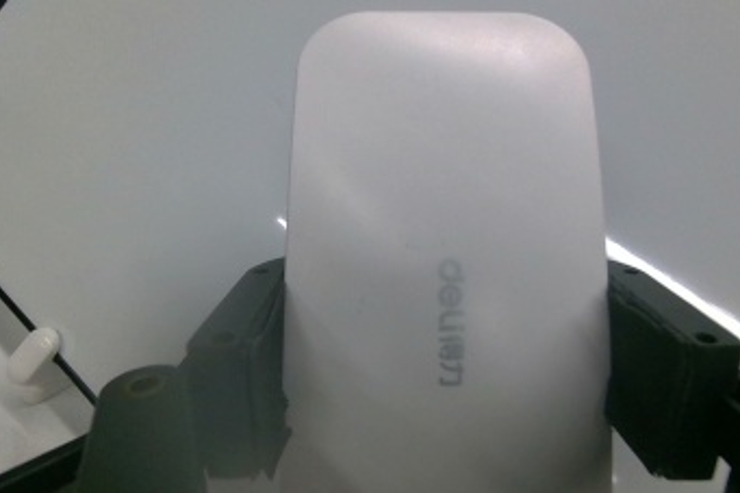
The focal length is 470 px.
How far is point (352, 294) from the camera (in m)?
0.083
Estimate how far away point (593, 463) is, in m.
0.084
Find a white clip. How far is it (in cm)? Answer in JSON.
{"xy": [37, 376], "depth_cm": 17.5}
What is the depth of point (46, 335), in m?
0.174
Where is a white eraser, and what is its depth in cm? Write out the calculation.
Pixel: (445, 276)
Endpoints: (287, 267), (604, 267)
Size in pixels = 604 - 287 = 317 px
True size: about 5.8 cm
Distance from the camera = focal length * true size / size in pixels = 470 * 5.8 / 317 = 8.6 cm
